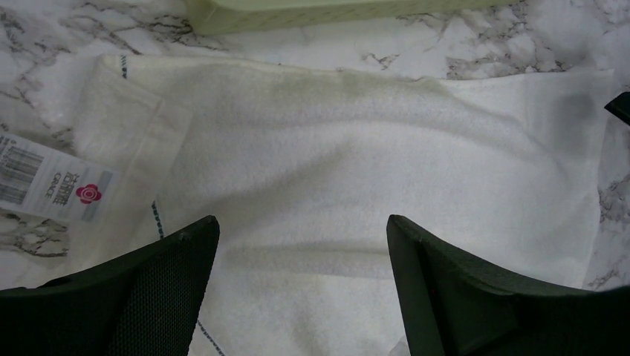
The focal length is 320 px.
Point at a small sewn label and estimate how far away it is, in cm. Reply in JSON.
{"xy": [58, 187], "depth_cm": 15.7}
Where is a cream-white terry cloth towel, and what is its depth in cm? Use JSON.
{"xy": [300, 152], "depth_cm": 21.5}
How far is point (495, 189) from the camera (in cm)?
32.4
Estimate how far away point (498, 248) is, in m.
0.342
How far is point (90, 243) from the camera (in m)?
0.168
